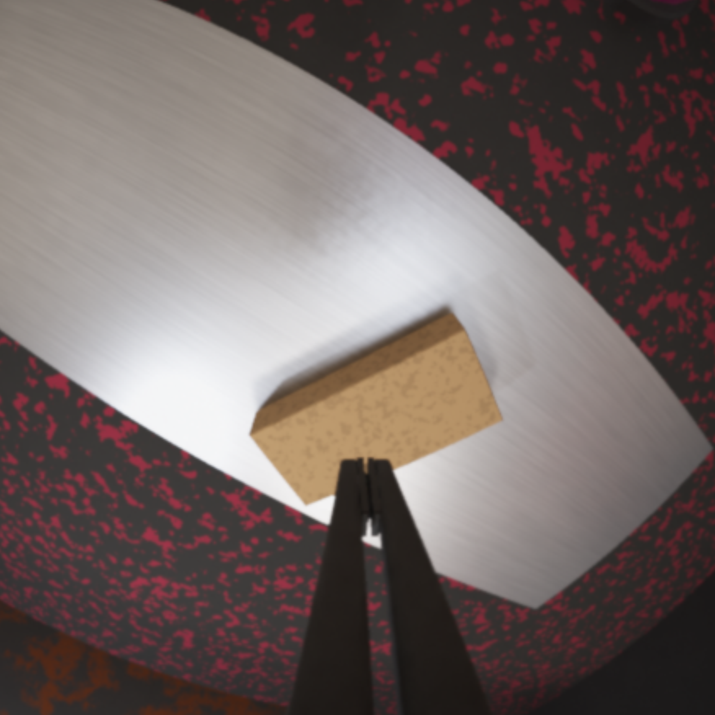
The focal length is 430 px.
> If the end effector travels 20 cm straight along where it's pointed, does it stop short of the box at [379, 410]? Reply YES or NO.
NO
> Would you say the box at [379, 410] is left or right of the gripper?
right
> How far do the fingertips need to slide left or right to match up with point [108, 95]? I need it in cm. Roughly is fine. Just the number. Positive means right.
-13
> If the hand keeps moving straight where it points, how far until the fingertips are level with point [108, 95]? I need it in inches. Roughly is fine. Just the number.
5
